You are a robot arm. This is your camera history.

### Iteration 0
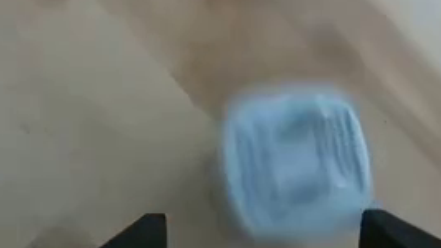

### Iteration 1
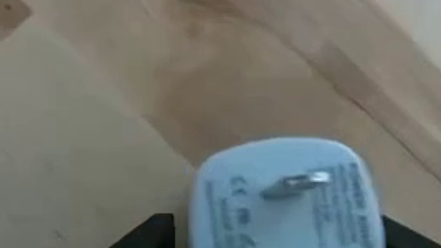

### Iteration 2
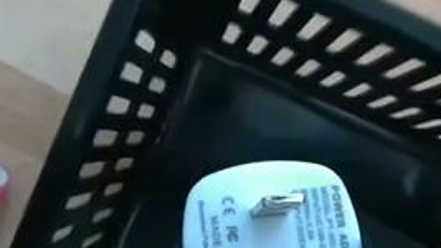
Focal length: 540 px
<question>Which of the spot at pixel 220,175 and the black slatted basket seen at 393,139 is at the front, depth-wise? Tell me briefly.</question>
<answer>The spot at pixel 220,175 is nearer.</answer>
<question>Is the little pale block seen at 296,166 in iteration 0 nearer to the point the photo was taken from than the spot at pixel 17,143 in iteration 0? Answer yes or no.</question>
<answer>Yes</answer>
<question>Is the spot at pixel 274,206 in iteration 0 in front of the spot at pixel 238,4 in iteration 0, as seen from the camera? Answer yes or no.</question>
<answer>Yes</answer>
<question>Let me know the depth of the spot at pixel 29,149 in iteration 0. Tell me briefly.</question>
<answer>I'd say 13.8 cm.</answer>
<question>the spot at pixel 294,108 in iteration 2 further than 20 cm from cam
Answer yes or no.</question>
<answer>No</answer>
